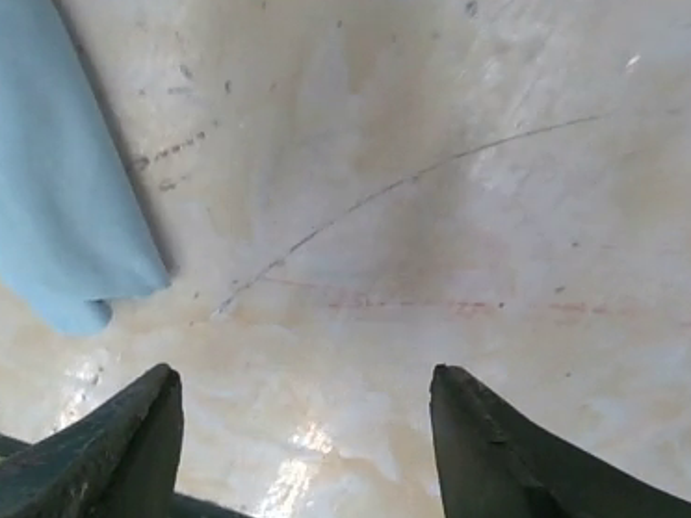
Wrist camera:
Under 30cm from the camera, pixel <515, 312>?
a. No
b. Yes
b
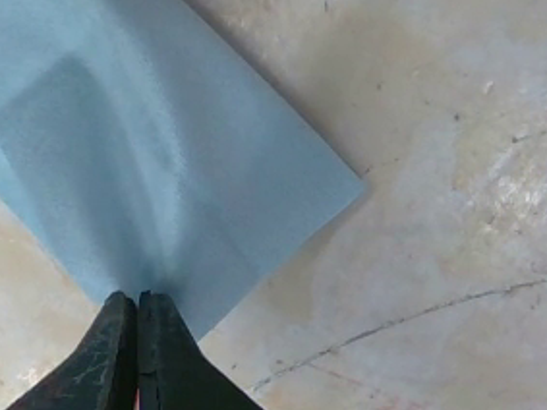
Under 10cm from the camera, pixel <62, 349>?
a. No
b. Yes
a
